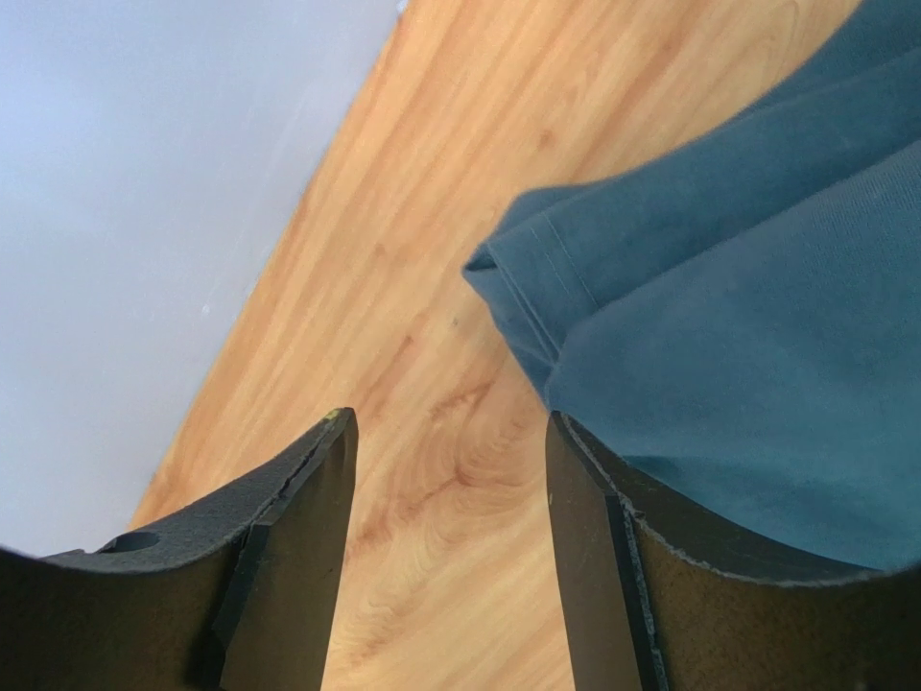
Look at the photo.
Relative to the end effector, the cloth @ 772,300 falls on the right.
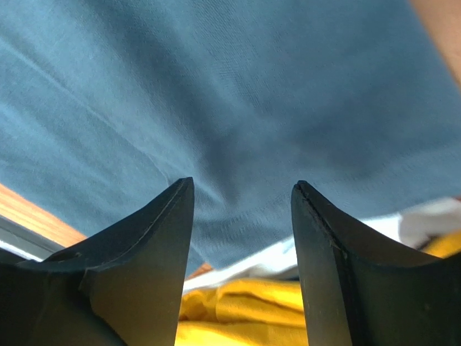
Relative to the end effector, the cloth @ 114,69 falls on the left.
